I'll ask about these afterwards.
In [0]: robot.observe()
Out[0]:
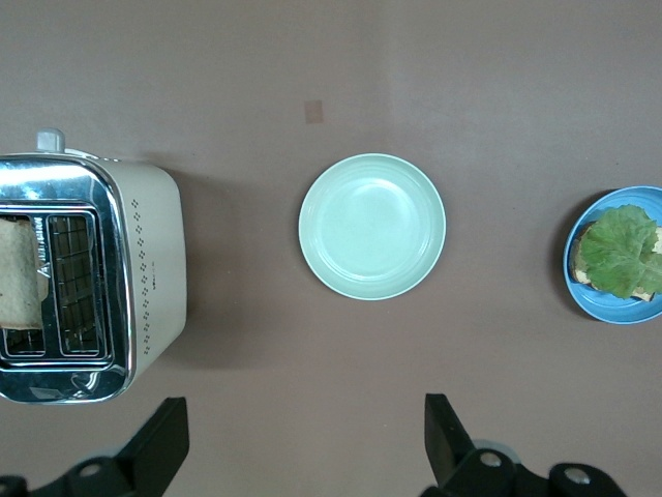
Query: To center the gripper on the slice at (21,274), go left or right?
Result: Left.
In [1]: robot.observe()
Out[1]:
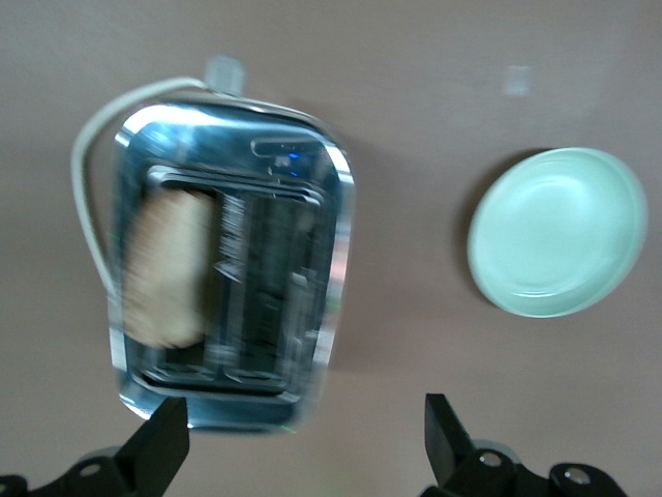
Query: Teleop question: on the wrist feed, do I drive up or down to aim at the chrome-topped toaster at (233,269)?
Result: Up.
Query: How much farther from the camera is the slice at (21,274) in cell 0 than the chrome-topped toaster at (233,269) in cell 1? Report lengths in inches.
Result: 4.2 inches.
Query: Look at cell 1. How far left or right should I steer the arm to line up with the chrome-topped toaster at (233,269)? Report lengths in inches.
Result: Left 2.3 inches.
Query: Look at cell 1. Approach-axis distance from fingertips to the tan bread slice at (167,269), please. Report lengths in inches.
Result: Around 3.2 inches.
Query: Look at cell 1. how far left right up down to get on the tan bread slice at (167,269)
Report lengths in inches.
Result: Left 3.6 inches / up 1.8 inches.
